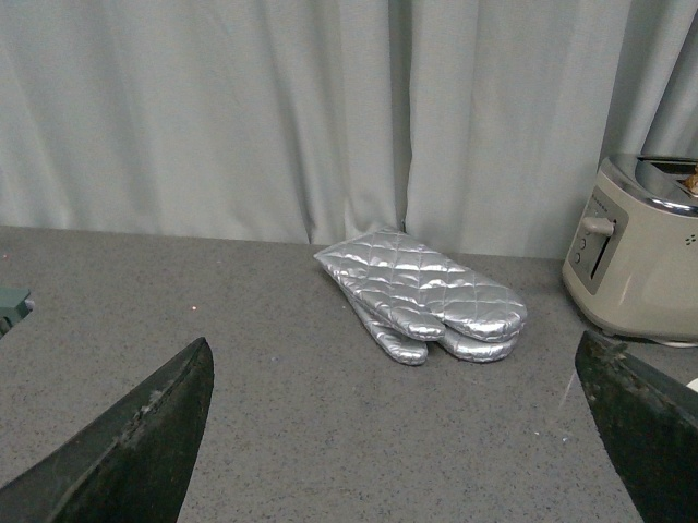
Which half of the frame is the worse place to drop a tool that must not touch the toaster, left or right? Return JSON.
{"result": "right"}

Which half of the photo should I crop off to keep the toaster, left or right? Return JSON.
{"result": "left"}

